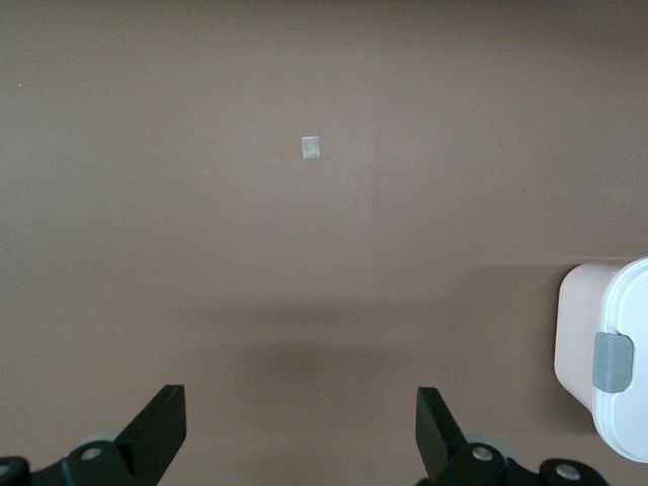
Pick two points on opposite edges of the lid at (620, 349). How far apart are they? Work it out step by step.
Actual size ≈ 20.8 cm
Opposite edges: (620, 270), (620, 453)
Size in pixels = 453 - 270 = 183 px
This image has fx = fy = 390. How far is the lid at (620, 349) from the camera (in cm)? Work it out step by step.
Distance = focal length * actual size / size in pixels = 390 * 20.8 / 183 = 44.3 cm
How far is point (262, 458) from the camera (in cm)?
59.6
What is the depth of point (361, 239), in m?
0.568
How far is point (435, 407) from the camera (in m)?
0.131
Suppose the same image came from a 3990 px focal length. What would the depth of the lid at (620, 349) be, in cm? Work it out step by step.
Distance = focal length * actual size / size in pixels = 3990 * 20.8 / 183 = 453.5 cm
